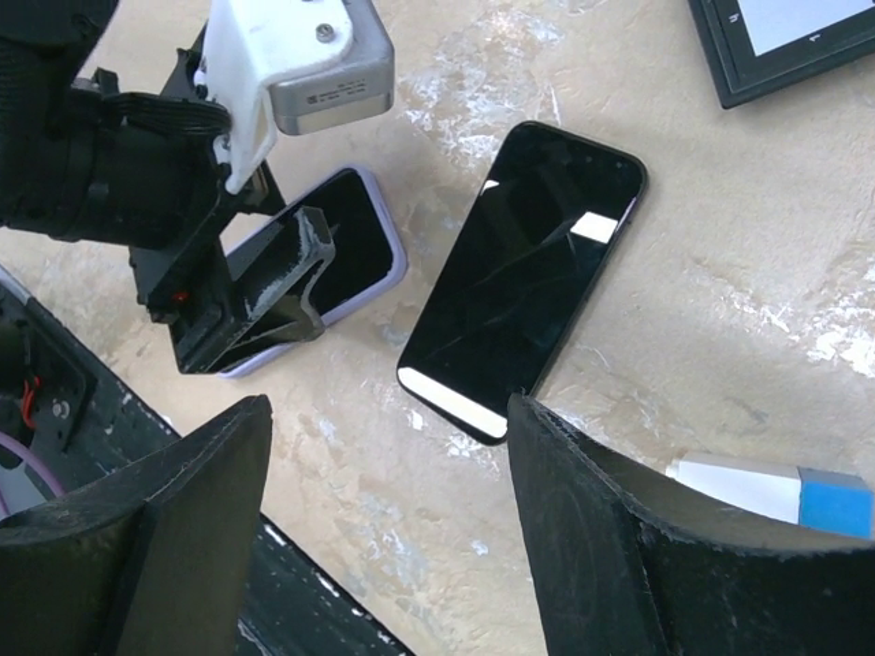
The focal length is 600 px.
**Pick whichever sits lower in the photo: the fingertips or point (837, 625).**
point (837, 625)

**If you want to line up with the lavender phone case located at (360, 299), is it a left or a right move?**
left

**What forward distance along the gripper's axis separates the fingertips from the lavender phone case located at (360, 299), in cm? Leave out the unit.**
15.4

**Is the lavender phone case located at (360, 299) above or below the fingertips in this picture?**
above

